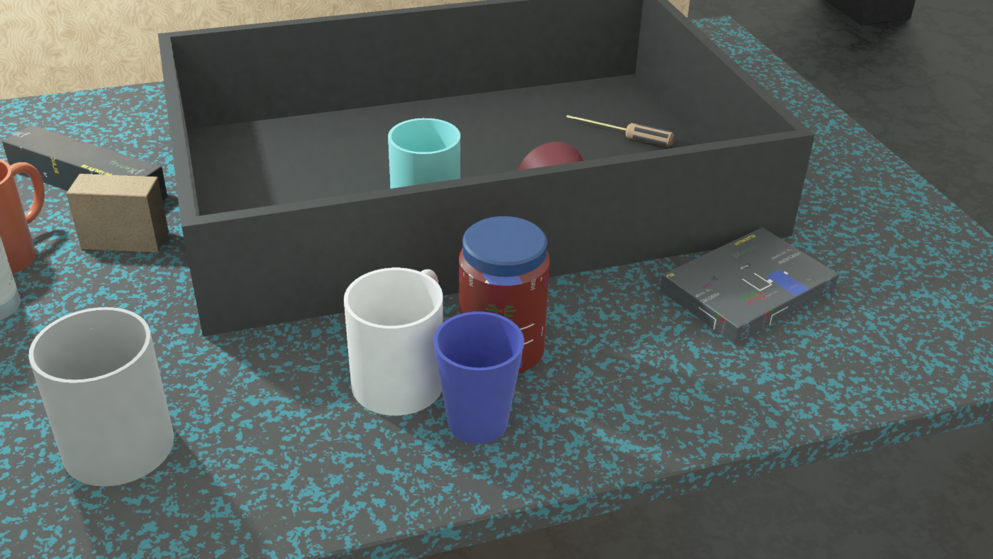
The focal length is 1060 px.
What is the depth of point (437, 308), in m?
0.846
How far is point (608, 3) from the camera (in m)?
1.321
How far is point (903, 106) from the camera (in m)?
3.007
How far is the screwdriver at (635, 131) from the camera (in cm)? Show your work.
Real span ≈ 13.3 cm
Opposite edges: (566, 116), (673, 140)
Apparent span = sqrt((673 - 566)^2 + (140 - 116)^2) = 110 px
Distance from the camera = focal length * real span / apparent span = 1060 * 13.3 / 110 = 128.2 cm
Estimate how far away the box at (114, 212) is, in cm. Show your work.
Real span ≈ 8.7 cm
Opposite edges: (71, 211), (164, 214)
Apparent span = sqrt((164 - 71)^2 + (214 - 211)^2) = 93 px
Distance from the camera = focal length * real span / apparent span = 1060 * 8.7 / 93 = 99.2 cm
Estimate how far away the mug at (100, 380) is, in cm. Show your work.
Real span ≈ 13.6 cm
Opposite edges: (78, 311), (133, 480)
Apparent span = sqrt((133 - 78)^2 + (480 - 311)^2) = 178 px
Distance from the camera = focal length * real span / apparent span = 1060 * 13.6 / 178 = 81.0 cm
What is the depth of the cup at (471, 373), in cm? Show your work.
Real span ≈ 10.4 cm
Opposite edges: (459, 438), (484, 312)
Apparent span = sqrt((484 - 459)^2 + (438 - 312)^2) = 128 px
Distance from the camera = focal length * real span / apparent span = 1060 * 10.4 / 128 = 86.1 cm
